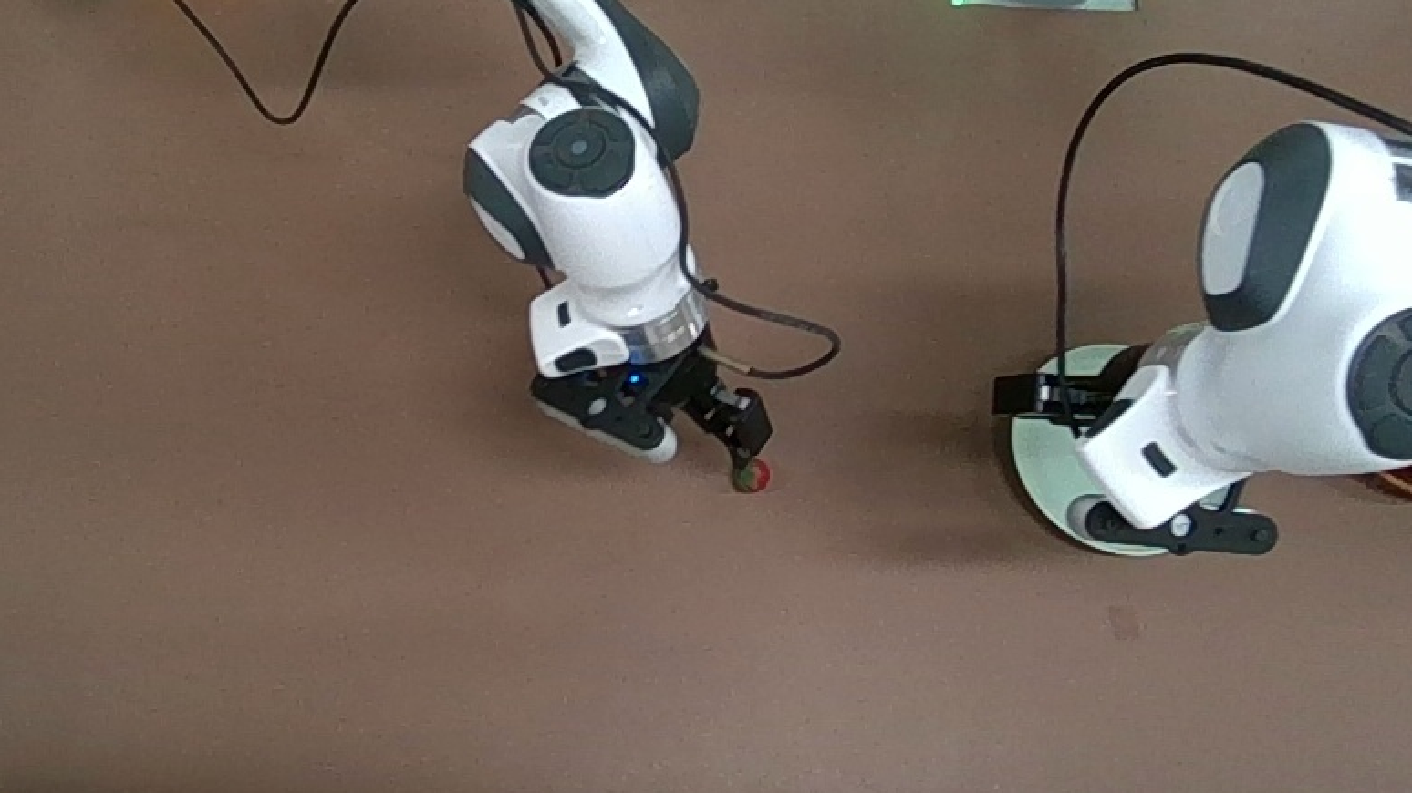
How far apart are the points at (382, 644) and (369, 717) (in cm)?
6.2
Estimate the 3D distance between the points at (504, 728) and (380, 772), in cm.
11.0
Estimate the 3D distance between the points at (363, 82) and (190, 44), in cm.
18.8
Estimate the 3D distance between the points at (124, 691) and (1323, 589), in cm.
105.1
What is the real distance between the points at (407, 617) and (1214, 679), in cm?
70.0
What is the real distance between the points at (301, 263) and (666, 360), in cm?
45.3
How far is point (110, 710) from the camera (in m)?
1.016
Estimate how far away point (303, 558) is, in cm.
105.9
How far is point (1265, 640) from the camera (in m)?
1.035
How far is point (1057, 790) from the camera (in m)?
0.996
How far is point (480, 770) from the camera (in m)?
0.999
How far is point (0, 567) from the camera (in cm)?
105.6
